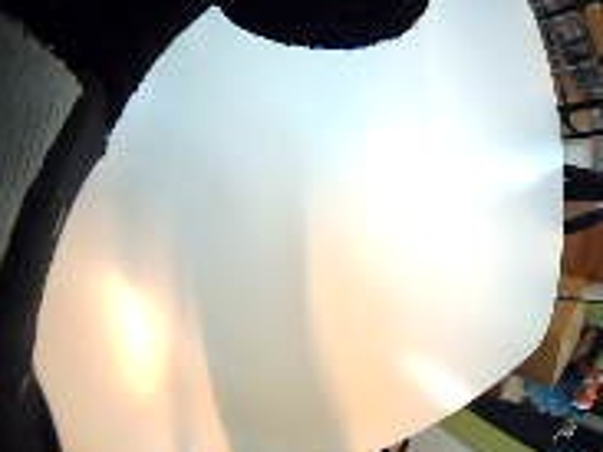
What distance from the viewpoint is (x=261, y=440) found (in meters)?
0.15

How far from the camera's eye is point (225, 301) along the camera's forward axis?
0.15 meters

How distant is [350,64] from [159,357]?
242mm

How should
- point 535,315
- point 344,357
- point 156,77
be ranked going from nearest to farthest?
point 156,77
point 344,357
point 535,315

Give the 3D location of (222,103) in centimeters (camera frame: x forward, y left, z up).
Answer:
(14.0, 4.8, 7.4)

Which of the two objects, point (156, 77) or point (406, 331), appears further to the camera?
point (406, 331)

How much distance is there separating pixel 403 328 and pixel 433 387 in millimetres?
99

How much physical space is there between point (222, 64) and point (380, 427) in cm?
32.6

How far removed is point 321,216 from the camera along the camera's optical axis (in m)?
0.16

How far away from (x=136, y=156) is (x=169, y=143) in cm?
2.1

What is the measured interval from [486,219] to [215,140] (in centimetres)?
26.2

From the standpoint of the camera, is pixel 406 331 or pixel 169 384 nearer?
pixel 169 384

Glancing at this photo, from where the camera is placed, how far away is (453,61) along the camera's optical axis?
0.657 feet

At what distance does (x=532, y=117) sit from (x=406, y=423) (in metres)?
0.46

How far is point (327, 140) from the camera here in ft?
0.53

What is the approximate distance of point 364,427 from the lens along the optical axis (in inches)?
7.14

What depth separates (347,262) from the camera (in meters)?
0.17

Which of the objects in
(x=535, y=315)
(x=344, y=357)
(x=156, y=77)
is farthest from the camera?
(x=535, y=315)

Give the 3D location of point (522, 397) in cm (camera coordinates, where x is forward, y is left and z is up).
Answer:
(97.3, -140.8, -108.6)

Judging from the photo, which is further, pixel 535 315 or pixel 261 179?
pixel 535 315

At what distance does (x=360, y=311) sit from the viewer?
0.578ft

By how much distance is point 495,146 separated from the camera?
227 mm

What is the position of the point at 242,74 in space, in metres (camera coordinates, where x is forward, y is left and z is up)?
(0.142, 0.038, 0.096)
